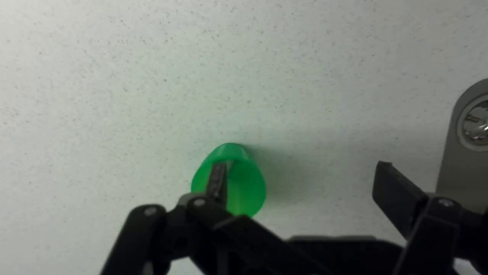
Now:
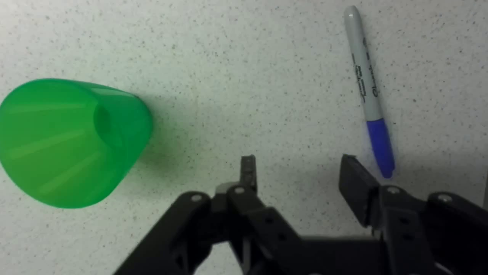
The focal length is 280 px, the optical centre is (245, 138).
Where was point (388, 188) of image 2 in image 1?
on the gripper
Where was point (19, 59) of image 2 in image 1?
[143, 106]
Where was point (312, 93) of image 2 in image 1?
[335, 132]
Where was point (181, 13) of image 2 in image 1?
[256, 82]
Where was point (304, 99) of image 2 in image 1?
[329, 136]
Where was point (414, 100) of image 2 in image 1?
[396, 138]
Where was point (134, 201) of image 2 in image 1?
hidden
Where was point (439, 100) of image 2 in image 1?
[411, 138]
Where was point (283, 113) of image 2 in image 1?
[315, 144]
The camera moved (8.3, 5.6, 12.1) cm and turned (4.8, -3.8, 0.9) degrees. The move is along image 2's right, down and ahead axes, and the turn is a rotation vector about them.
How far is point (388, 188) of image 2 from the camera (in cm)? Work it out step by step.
Match in image 1: it moves with the camera, so can't triangulate
Depth ~ 12.5 cm
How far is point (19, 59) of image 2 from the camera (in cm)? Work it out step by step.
Match in image 1: (143, 106)
Lens distortion: small
Corrected for the turn = (143, 106) rotated by (-4.8, 3.8, -0.9) degrees = (164, 131)
Disparity in x = 164 - 19 = 145 px
Pixels from centre = 164 - 245 = -81 px
Depth = (focal length * move right - pixels from centre * move ahead) / disparity = (280 * 8.3 - (-81) * 12.1) / 145 = (2324 - (-980.1)) / 145 = 3304.1 / 145 = 22.8 cm
